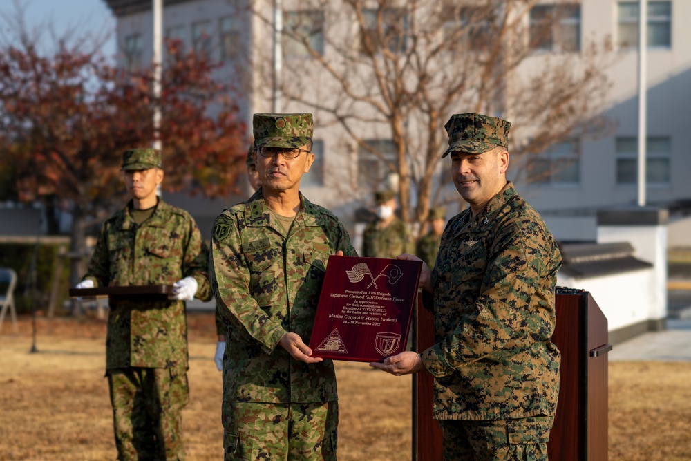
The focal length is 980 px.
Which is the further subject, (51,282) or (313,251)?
(51,282)

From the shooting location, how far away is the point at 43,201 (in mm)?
26312

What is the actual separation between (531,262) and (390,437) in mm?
4868

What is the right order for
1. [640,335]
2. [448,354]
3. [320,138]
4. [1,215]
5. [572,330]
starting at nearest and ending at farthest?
[448,354] → [572,330] → [640,335] → [320,138] → [1,215]

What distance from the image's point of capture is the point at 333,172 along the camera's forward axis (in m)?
18.9

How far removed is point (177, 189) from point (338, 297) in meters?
16.8

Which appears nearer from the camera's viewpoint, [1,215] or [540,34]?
[540,34]

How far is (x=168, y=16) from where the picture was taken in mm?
31703

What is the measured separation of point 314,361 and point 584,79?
13.3 meters

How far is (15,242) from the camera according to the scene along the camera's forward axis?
20047 millimetres

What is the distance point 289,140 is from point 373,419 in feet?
17.3

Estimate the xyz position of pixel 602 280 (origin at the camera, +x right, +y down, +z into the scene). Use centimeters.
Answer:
(362, 71, 1380)

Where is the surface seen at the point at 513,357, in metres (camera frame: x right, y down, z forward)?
(0.71, 0.54, 4.12)

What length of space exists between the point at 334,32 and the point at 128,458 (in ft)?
47.3

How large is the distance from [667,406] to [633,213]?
6.89 m

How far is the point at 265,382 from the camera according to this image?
4594 mm

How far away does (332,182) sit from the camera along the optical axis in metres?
19.4

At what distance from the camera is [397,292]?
4.50 m

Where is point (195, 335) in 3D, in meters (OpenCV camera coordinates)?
(-2.50, 1.75, 16.30)

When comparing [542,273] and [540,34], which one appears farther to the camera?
[540,34]

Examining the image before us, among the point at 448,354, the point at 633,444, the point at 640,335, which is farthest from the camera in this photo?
the point at 640,335

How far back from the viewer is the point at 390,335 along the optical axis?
439 centimetres

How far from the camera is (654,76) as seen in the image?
95.4 ft
